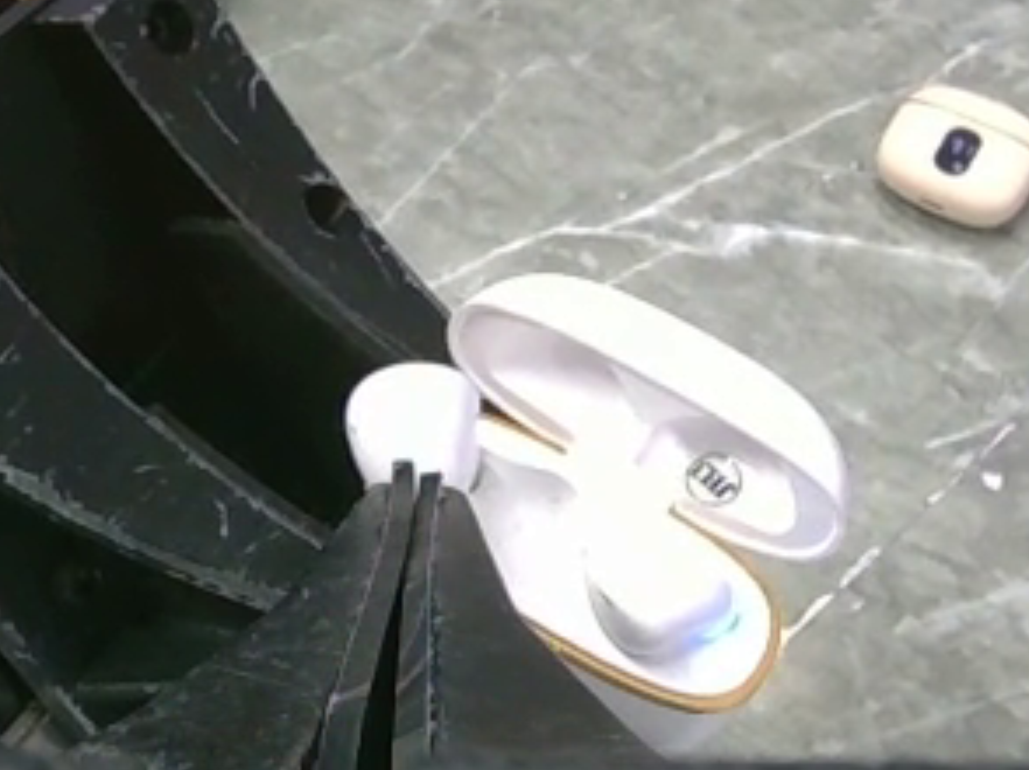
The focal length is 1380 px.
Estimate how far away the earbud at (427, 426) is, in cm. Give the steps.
Real size ≈ 1.6 cm
Opposite edges: (347, 422), (472, 429)
Size in pixels = √((472 − 347)² + (429 − 422)²) = 125 px
Depth = focal length × real size / size in pixels = 1380 × 1.6 / 125 = 17.7 cm
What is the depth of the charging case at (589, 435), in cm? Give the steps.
Real size ≈ 5.3 cm
Opposite edges: (462, 308), (778, 624)
Size in pixels = √((778 − 462)² + (624 − 308)²) = 447 px
Depth = focal length × real size / size in pixels = 1380 × 5.3 / 447 = 16.4 cm
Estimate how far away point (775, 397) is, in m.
0.16
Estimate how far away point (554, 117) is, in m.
0.53
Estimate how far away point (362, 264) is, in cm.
18.9
